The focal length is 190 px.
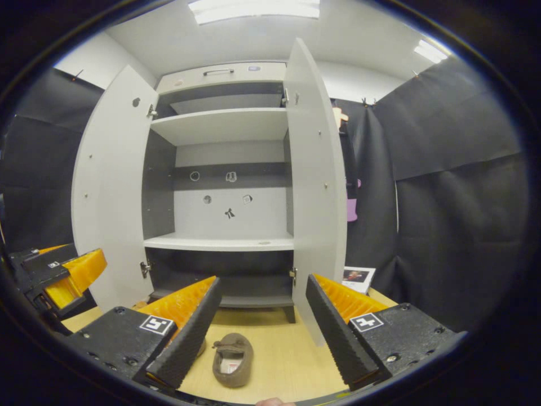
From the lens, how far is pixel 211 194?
0.727m

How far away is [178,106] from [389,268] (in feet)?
5.334

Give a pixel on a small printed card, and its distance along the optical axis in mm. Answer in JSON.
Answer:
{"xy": [359, 277], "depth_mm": 632}

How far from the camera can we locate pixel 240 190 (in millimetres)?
733

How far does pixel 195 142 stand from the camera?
0.705 metres

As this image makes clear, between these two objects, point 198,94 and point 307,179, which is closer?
point 307,179

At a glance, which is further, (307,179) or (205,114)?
(205,114)

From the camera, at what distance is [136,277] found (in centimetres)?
37.1

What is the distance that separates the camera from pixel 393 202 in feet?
3.253

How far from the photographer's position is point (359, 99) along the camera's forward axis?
1.101m

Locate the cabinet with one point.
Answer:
(221, 242)

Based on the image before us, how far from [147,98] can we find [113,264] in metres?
0.584

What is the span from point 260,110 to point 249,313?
0.793 meters

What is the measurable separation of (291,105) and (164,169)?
534 mm

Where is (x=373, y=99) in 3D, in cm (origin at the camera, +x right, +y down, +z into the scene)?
(90.0, -100.0, 109.6)

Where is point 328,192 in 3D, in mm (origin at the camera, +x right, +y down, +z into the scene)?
(87, -19, 258)

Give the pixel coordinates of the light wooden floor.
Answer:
(279, 349)

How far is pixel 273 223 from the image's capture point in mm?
736

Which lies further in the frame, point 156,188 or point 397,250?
point 397,250

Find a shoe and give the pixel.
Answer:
[233, 352]

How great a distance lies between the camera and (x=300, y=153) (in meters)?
0.399
